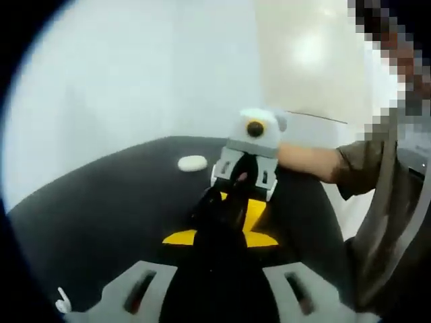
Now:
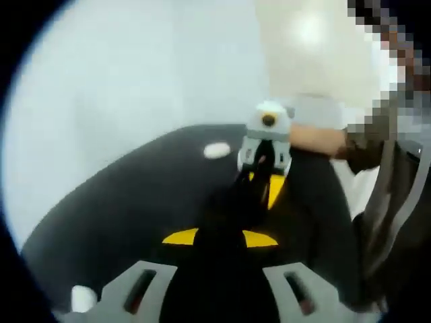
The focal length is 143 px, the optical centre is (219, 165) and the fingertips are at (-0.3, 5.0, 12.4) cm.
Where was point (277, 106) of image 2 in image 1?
[267, 114]
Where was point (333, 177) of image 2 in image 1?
[323, 199]
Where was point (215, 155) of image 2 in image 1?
[189, 168]
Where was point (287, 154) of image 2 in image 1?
[272, 174]
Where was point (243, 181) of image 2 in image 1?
[212, 201]
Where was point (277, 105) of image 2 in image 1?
[267, 113]
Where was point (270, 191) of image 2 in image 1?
[246, 216]
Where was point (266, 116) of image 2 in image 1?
[252, 124]
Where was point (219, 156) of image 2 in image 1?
[194, 169]
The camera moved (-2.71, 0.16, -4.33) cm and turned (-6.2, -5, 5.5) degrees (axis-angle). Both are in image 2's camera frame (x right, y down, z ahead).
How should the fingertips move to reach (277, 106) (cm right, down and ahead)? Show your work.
Same point in image 1: (267, 114)
Lens distortion: too large to triangulate
Depth: about 20.8 cm
Right of the camera: about 9.7 cm
Down from the camera: about -9.7 cm
From the fingertips = (right, down, depth) - fingertips = (9.7, -9.7, 20.8) - (-0.3, 5.0, 12.4) = (10.0, -14.7, 8.4) cm
Would closing now pinch that exact spot? no
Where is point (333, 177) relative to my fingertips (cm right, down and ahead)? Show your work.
Same point in image 1: (323, 199)
Lens distortion: too large to triangulate
Depth: about 20.9 cm
Right of the camera: about 21.8 cm
Down from the camera: about 2.3 cm
From the fingertips = (right, down, depth) - fingertips = (21.8, 2.3, 20.9) - (-0.3, 5.0, 12.4) = (22.1, -2.7, 8.5) cm
Would closing now pinch that exact spot? no
